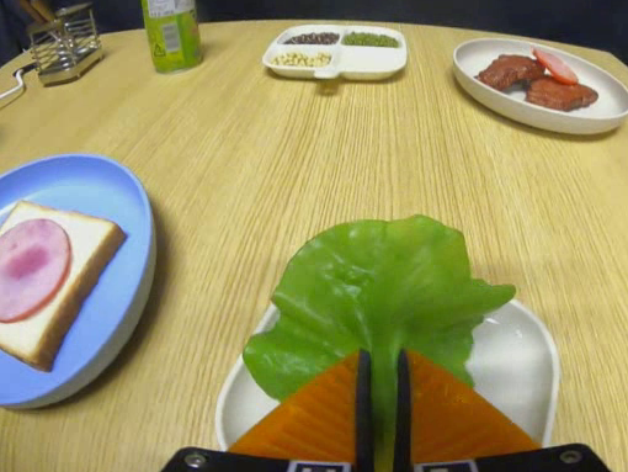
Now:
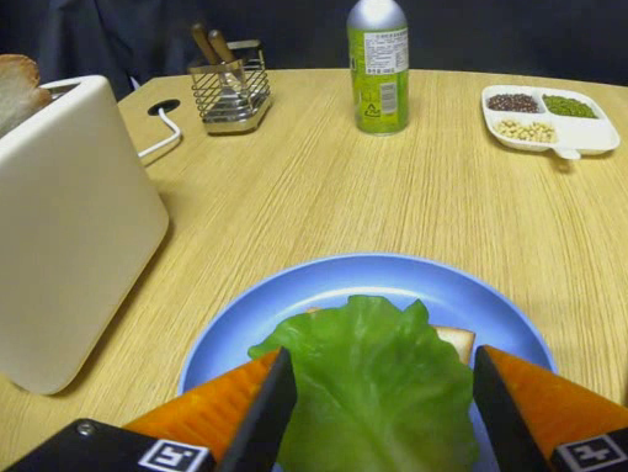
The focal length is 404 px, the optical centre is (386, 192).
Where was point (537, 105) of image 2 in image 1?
[337, 40]
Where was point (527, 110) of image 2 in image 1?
[322, 44]
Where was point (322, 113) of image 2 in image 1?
[138, 61]
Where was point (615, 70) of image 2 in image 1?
[468, 16]
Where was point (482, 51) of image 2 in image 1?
[317, 2]
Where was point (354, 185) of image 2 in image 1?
[120, 114]
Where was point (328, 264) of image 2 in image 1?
[28, 168]
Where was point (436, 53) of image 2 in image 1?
[281, 6]
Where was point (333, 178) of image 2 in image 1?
[109, 110]
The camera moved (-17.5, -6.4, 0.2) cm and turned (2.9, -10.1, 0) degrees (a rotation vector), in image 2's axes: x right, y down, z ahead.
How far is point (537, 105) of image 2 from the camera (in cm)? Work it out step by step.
In image 1: (337, 40)
Lens distortion: too large to triangulate
Depth by eye ≈ 49.0 cm
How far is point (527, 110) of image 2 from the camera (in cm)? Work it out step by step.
In image 1: (322, 44)
Lens distortion: too large to triangulate
Depth by eye ≈ 48.0 cm
